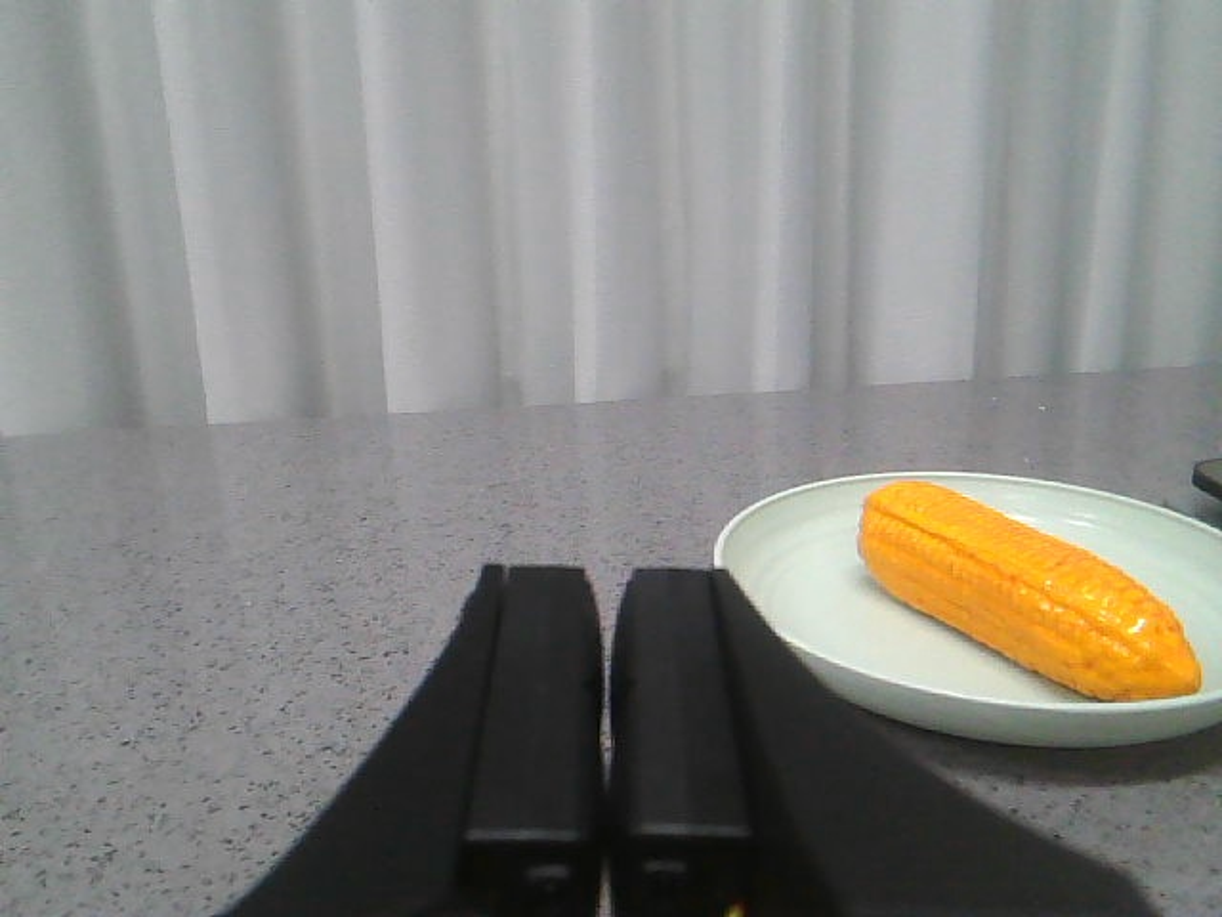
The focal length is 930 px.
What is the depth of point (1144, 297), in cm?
75.3
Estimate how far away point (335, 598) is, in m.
0.41
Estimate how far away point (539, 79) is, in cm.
67.0
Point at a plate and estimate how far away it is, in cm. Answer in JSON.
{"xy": [875, 650], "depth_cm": 33.0}
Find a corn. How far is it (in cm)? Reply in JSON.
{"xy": [1007, 583], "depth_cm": 30.8}
